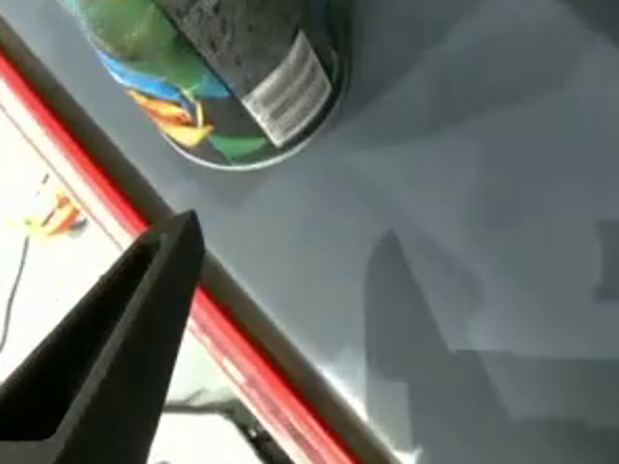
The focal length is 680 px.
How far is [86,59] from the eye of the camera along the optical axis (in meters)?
0.268

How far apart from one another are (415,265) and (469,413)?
0.049 m

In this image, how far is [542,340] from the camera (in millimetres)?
198

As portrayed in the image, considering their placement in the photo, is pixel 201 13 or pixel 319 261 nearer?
pixel 201 13

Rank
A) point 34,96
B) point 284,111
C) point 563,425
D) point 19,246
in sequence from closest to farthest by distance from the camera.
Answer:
point 563,425, point 284,111, point 34,96, point 19,246

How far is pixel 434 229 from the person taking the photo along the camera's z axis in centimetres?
21.7

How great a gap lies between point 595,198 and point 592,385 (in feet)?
0.195

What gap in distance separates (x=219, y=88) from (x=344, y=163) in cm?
6.1

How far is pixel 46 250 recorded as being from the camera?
1383mm

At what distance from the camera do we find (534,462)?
0.189 m

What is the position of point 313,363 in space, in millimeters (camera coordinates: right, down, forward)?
(2, 41, 215)

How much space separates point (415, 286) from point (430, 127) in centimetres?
5.5

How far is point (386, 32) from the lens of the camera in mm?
243

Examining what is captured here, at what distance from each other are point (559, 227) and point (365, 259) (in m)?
0.063

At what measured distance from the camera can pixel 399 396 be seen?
0.671ft

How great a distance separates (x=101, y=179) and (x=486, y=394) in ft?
0.492

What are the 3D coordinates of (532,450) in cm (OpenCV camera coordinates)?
(6.5, 6.4, 19.0)

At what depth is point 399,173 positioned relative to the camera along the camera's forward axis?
226 millimetres

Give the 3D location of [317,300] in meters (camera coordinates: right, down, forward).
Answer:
(0.003, 0.022, 0.220)

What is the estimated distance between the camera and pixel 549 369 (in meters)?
0.195

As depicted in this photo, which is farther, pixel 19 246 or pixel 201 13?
pixel 19 246

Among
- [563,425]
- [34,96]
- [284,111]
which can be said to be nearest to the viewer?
[563,425]

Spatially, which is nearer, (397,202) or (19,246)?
(397,202)
